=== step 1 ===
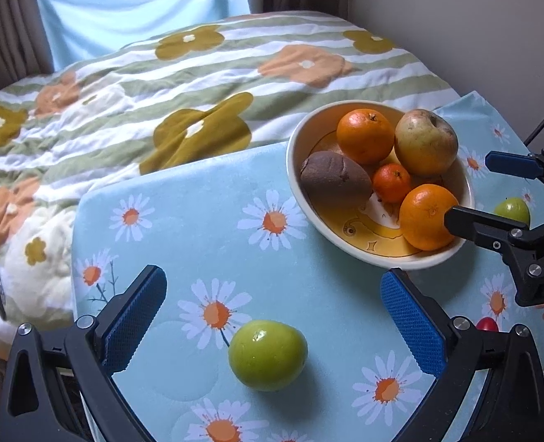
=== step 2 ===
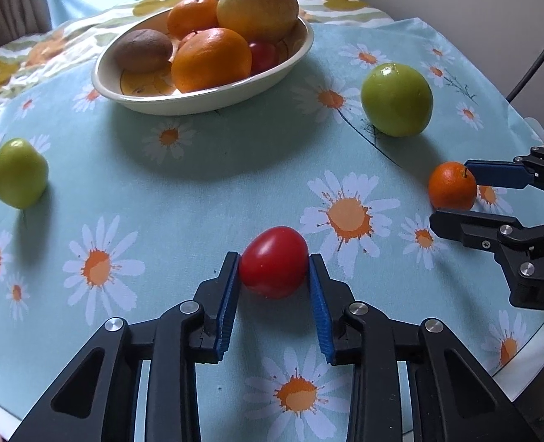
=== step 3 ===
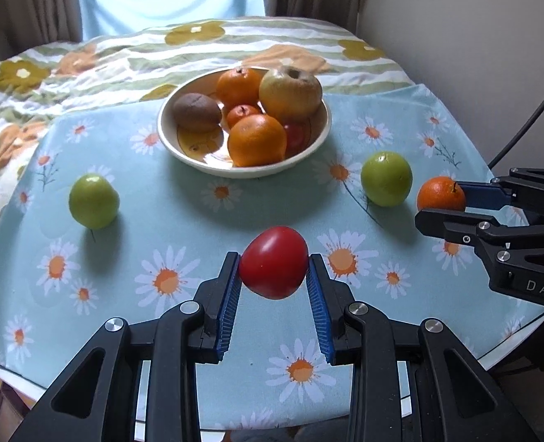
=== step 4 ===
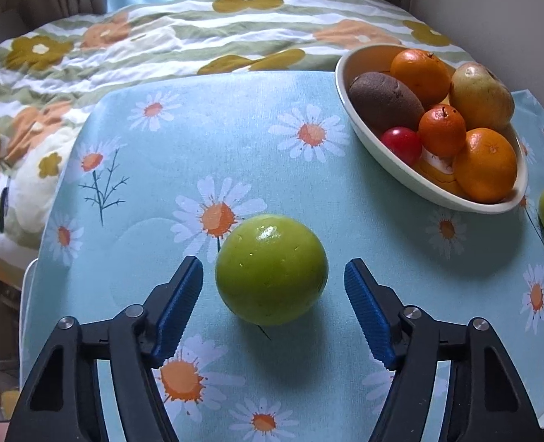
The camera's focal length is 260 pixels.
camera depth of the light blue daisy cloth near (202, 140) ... 182 mm.
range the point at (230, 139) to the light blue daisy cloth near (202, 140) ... 22 mm.
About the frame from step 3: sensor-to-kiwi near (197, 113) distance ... 249 mm.
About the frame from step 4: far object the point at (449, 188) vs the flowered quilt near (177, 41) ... The flowered quilt near (177, 41).
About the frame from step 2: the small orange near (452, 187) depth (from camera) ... 123 mm.
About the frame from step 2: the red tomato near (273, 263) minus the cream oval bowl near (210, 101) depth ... -37 mm.
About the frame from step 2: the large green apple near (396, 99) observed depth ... 132 mm.
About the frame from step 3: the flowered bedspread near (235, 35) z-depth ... 797 mm.
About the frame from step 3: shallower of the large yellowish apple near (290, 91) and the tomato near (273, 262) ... The tomato.
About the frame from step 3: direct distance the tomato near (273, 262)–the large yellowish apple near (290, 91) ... 200 mm.
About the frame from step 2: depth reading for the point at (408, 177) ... 155 mm.
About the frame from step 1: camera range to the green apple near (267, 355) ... 133 mm.
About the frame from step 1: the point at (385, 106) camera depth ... 255 mm.
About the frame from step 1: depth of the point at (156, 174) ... 253 mm.
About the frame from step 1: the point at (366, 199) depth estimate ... 207 mm.
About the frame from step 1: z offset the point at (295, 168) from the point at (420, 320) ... 141 mm.
